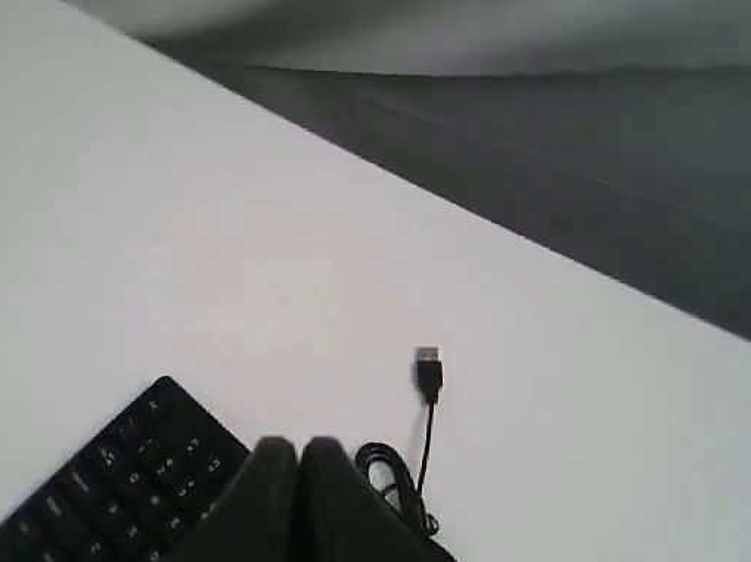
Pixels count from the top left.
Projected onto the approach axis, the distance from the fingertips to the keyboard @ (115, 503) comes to 24.3 centimetres.
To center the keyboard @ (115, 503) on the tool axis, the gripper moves 9.5 centimetres to the left and 15.9 centimetres down.
